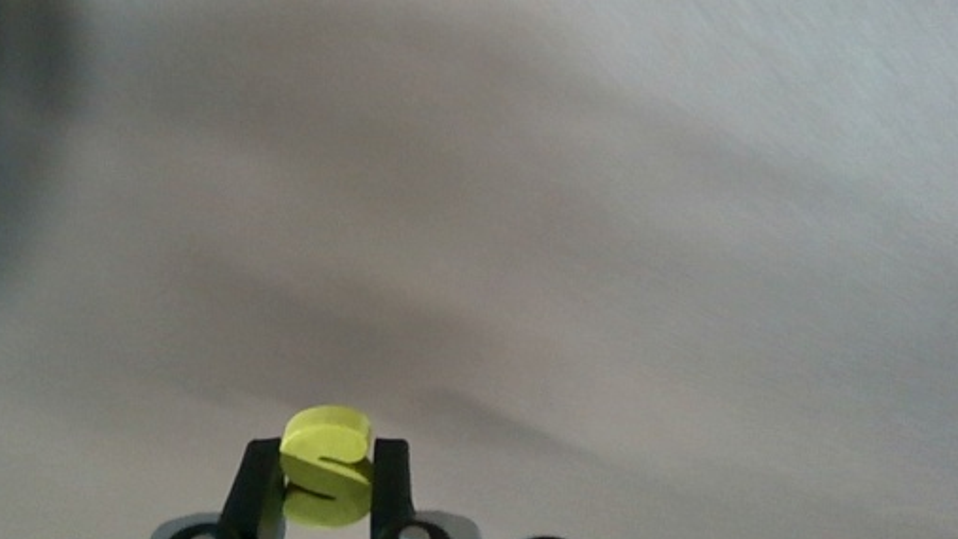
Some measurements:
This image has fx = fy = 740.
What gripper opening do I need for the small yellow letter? 1.8 cm
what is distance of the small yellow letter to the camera 14.6 cm
